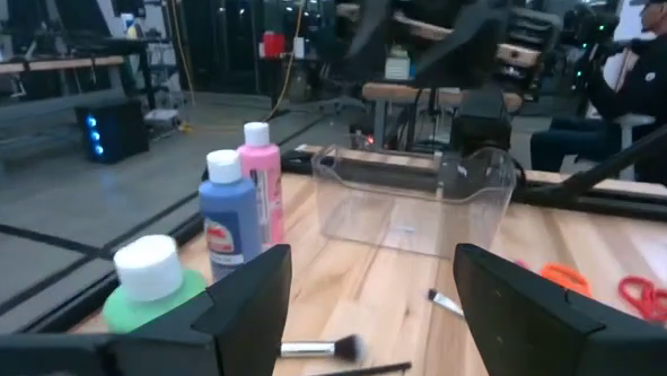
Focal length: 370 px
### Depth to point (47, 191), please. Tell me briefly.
Roughly 2.62 m from the viewpoint.

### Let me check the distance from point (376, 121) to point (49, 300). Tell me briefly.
Looks like 1.73 m.

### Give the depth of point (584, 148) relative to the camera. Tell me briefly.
1.87 m or so.

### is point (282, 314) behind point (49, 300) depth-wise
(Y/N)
N

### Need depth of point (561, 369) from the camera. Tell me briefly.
0.06 m, roughly.

